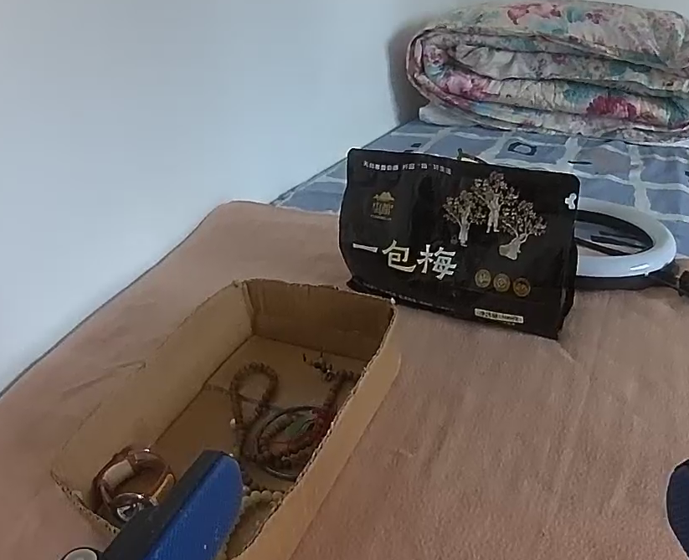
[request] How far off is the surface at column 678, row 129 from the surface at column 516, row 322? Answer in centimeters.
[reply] 87.1 cm.
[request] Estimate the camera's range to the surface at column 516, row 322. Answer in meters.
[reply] 0.454 m.
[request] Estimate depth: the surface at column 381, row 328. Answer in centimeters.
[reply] 42.7 cm.
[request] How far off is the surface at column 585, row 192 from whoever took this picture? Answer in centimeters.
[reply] 78.4 cm.
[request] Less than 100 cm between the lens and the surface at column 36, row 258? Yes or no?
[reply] Yes.
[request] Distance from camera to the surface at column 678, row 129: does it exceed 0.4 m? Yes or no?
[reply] Yes.
